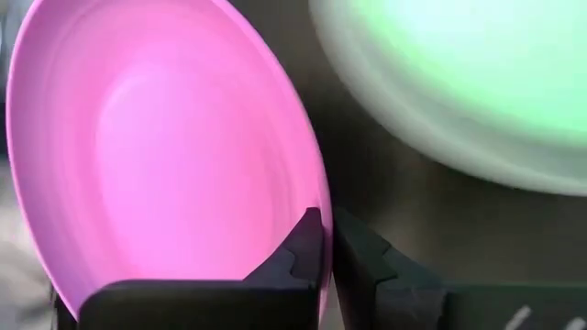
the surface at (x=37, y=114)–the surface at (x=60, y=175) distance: 3.5 cm
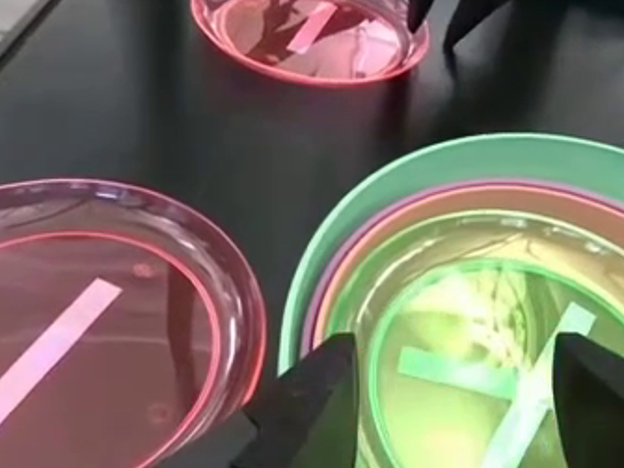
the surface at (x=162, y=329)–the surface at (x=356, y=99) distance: 19.7 cm
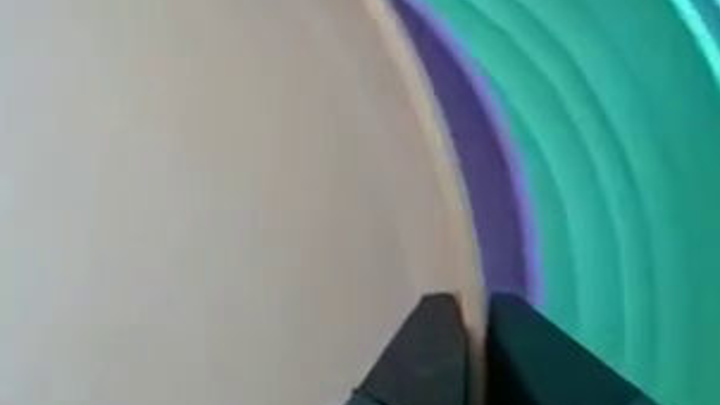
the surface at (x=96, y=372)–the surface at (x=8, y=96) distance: 4.7 cm
